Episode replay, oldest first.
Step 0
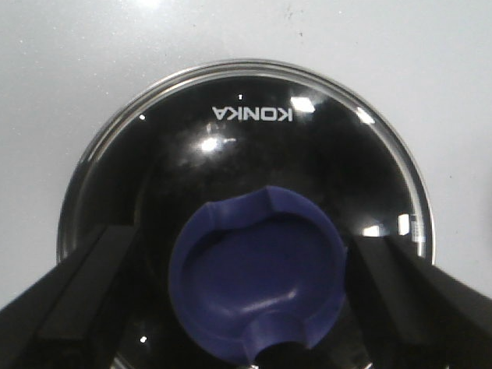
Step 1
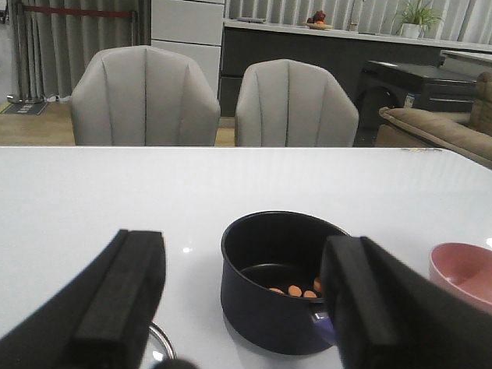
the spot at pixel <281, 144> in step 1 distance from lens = 1448 mm
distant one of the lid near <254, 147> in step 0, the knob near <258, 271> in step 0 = The lid
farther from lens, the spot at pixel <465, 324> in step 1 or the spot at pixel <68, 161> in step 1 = The spot at pixel <68, 161> in step 1
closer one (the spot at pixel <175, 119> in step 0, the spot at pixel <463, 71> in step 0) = The spot at pixel <175, 119> in step 0
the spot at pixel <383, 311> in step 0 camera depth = 86 mm
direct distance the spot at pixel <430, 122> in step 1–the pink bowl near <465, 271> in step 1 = 1255 mm
